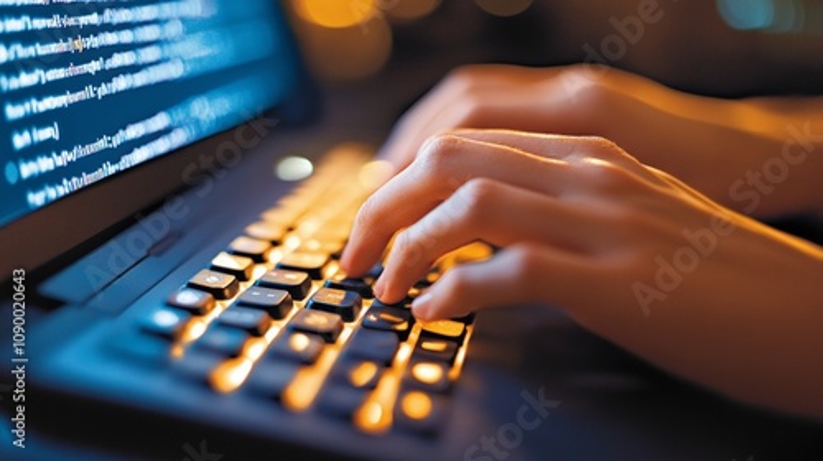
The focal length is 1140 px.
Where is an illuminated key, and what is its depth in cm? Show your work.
Pixel: (287, 282)
Edge pixels: (260, 277), (310, 287)
Size in the image = √((310 - 260)² + (287 - 277)²) = 51 px
Actual size ≈ 1.9 cm
Distance from the camera = focal length × actual size / size in the image = 1140 × 1.9 / 51 = 42.5 cm
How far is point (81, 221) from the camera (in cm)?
44.0
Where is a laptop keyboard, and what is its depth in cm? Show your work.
Pixel: (313, 318)
Edge pixels: (191, 275), (458, 374)
Size in the image = √((458 - 191)² + (374 - 275)²) = 285 px
Actual size ≈ 10.0 cm
Distance from the camera = focal length × actual size / size in the image = 1140 × 10.0 / 285 = 40.0 cm
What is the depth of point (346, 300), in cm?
42.1
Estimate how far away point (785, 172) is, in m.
0.563
